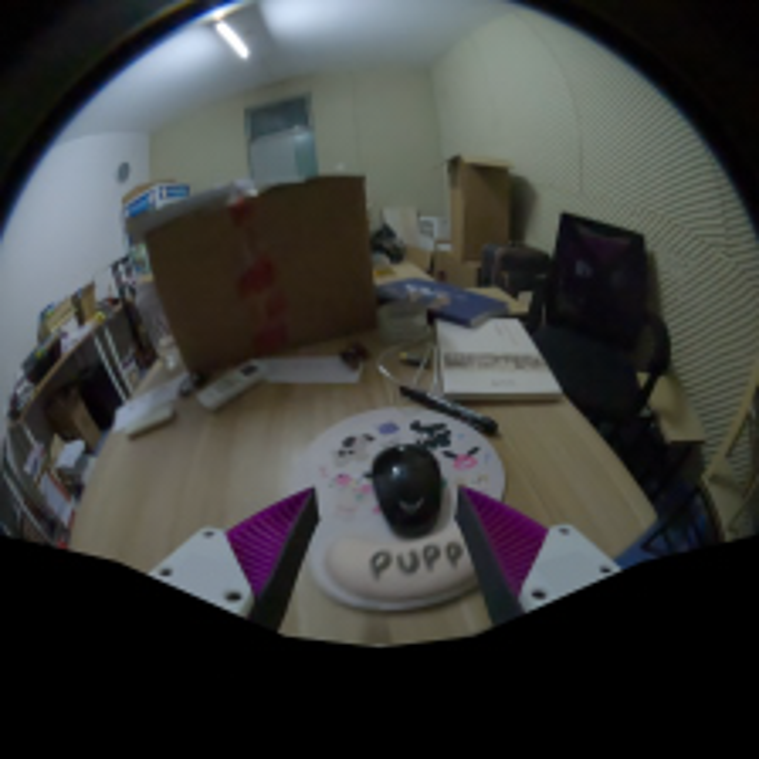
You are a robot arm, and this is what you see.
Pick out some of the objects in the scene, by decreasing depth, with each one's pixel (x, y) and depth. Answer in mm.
- cardboard box: [459, 272]; 2110 mm
- cardboard box: [479, 194]; 1715 mm
- black office chair: [591, 320]; 1022 mm
- blue book: [448, 303]; 623 mm
- white paper sheet: [310, 367]; 506 mm
- white paper sheet: [164, 394]; 486 mm
- cardboard box: [269, 272]; 476 mm
- white remote control: [221, 391]; 448 mm
- white book: [493, 360]; 443 mm
- black pen: [479, 421]; 344 mm
- black computer mouse: [408, 482]; 247 mm
- round mouse pad: [354, 557]; 217 mm

